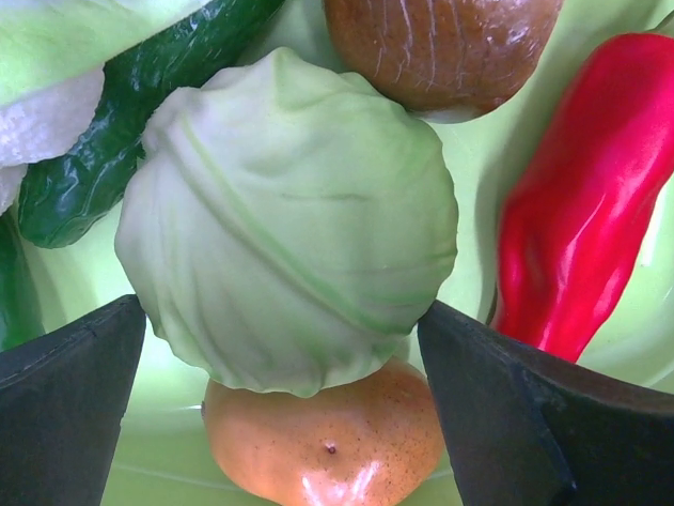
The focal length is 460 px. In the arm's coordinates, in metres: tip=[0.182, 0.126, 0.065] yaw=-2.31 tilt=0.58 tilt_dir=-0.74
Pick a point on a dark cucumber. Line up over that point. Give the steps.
Dark cucumber: at (131, 120)
Spot straight below the gripper: (279, 308)
Gap right in the picture ≈ -0.045 m
Gap up in the picture ≈ 0.058 m
Picture right, in the arm's axes = (cos(yaw), sin(yaw)) = (cos(-2.31), sin(-2.31)) = (-0.674, -0.739)
Picture up, in the arm's axes = (-sin(yaw), cos(yaw)) = (0.739, -0.674)
Move = gap right * picture right + gap up * picture up = -0.045 * (-0.674, -0.739) + 0.058 * (0.739, -0.674) = (0.073, -0.006) m
Target = tip + move = (0.182, 0.126) + (0.073, -0.006) = (0.255, 0.120) m
Distance to move = sqrt(0.073^2 + (-0.006)^2) = 0.073 m
Lined up before moving (within 0.02 m)? 0.073 >= 0.02, so no
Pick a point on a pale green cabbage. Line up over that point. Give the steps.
Pale green cabbage: at (291, 217)
Spot straight below the gripper: (279, 308)
Gap right in the picture ≈ 0.004 m
Gap up in the picture ≈ 0.037 m
Picture right, in the arm's axes = (cos(yaw), sin(yaw)) = (cos(-2.31), sin(-2.31)) = (-0.674, -0.739)
Picture up, in the arm's axes = (-sin(yaw), cos(yaw)) = (0.739, -0.674)
Move = gap right * picture right + gap up * picture up = 0.004 * (-0.674, -0.739) + 0.037 * (0.739, -0.674) = (0.025, -0.028) m
Target = tip + move = (0.182, 0.126) + (0.025, -0.028) = (0.207, 0.098) m
Distance to move = sqrt(0.025^2 + (-0.028)^2) = 0.038 m
Lined up before moving (within 0.02 m)? 0.038 >= 0.02, so no
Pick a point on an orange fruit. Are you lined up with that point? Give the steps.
Orange fruit: at (322, 442)
Spot straight below the gripper: (279, 308)
Gap right in the picture ≈ 0.015 m
Gap up in the picture ≈ -0.045 m
Picture right, in the arm's axes = (cos(yaw), sin(yaw)) = (cos(-2.31), sin(-2.31)) = (-0.674, -0.739)
Picture up, in the arm's axes = (-sin(yaw), cos(yaw)) = (0.739, -0.674)
Move = gap right * picture right + gap up * picture up = 0.015 * (-0.674, -0.739) + (-0.045) * (0.739, -0.674) = (-0.043, 0.019) m
Target = tip + move = (0.182, 0.126) + (-0.043, 0.019) = (0.139, 0.145) m
Distance to move = sqrt((-0.043)^2 + 0.019^2) = 0.047 m
Lined up (within 0.02 m)? 0.047 >= 0.02, so no
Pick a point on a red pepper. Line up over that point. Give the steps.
Red pepper: at (607, 175)
Spot straight below the gripper: (279, 308)
Gap right in the picture ≈ 0.102 m
Gap up in the picture ≈ 0.042 m
Picture right, in the arm's axes = (cos(yaw), sin(yaw)) = (cos(-2.31), sin(-2.31)) = (-0.674, -0.739)
Picture up, in the arm's axes = (-sin(yaw), cos(yaw)) = (0.739, -0.674)
Move = gap right * picture right + gap up * picture up = 0.102 * (-0.674, -0.739) + 0.042 * (0.739, -0.674) = (-0.038, -0.104) m
Target = tip + move = (0.182, 0.126) + (-0.038, -0.104) = (0.144, 0.022) m
Distance to move = sqrt((-0.038)^2 + (-0.104)^2) = 0.111 m
Lined up before moving (within 0.02 m)? 0.111 >= 0.02, so no
